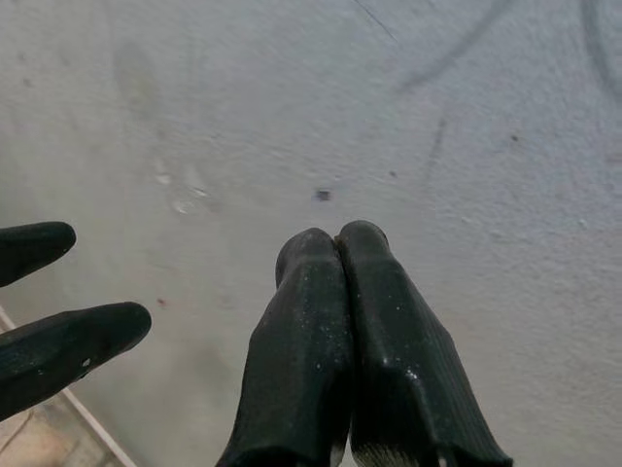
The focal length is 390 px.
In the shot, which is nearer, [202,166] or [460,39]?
[460,39]

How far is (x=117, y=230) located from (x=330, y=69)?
0.998 feet

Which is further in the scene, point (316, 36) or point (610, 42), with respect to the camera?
point (316, 36)

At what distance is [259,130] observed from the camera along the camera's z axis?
0.730 feet

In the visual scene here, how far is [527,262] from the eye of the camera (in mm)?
159

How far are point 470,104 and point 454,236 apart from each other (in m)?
0.06

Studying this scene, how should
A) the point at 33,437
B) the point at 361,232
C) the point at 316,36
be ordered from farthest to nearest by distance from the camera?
1. the point at 33,437
2. the point at 316,36
3. the point at 361,232

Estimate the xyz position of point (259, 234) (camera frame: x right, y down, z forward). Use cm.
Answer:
(-3.2, 0.4, 25.6)

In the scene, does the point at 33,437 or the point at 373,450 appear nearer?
the point at 373,450

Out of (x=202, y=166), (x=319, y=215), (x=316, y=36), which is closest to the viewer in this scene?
(x=316, y=36)

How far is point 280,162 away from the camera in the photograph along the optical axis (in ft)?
0.73

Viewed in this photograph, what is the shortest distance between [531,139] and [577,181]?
0.071ft

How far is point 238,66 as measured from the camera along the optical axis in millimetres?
214

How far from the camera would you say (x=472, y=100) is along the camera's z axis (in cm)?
14.8

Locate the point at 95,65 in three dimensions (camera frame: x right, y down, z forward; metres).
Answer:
(-0.165, -0.127, 0.305)

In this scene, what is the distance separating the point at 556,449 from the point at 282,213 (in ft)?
0.59

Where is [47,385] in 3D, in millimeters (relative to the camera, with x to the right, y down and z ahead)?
(-89, 53, 133)

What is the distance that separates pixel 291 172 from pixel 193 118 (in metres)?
0.08

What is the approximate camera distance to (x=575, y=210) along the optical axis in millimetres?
141

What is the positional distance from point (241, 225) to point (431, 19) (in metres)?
0.17

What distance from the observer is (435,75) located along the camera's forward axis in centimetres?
15.3

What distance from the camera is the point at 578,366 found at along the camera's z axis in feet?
0.53

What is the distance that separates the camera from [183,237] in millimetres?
319
